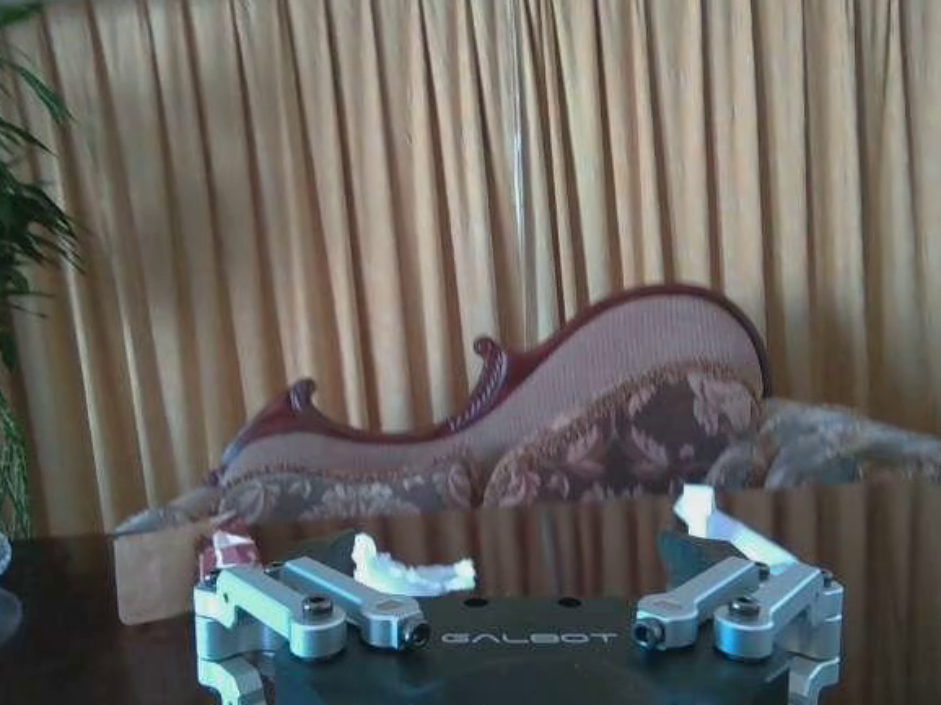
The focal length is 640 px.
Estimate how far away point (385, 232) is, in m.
2.38
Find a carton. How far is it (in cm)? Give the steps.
Position in the image: (166, 572)
Edges: (158, 530), (175, 616)
Span in pixels = sqrt((175 - 158)^2 + (616 - 530)^2) = 88 px
Real span: about 7.0 cm
Depth = focal length * real span / span in pixels = 640 * 7.0 / 88 = 50.9 cm
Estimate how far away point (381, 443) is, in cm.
190.4
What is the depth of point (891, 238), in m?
2.31
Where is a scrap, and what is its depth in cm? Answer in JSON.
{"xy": [409, 572], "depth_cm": 49.3}
